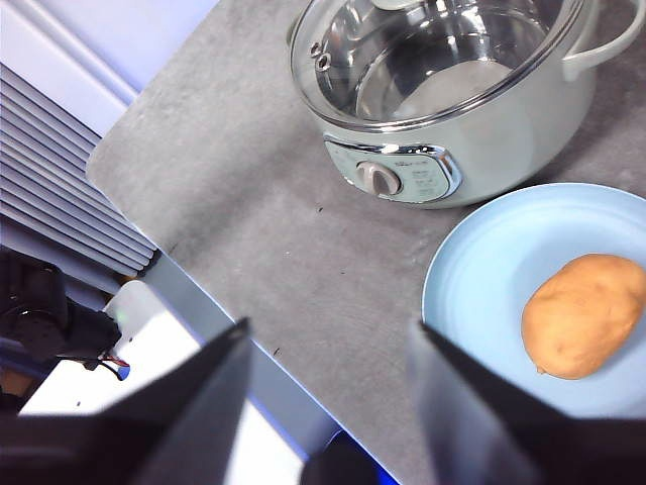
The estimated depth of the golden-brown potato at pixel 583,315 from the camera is 288 mm.
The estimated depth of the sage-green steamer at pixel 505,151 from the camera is 343 mm.
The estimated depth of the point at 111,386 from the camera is 555 mm.
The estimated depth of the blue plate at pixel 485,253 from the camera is 390 mm.
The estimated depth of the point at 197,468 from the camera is 88 mm.
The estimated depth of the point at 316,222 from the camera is 492 mm.
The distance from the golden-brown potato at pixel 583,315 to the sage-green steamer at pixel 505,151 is 130 mm.
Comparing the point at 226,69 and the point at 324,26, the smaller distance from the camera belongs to the point at 324,26.
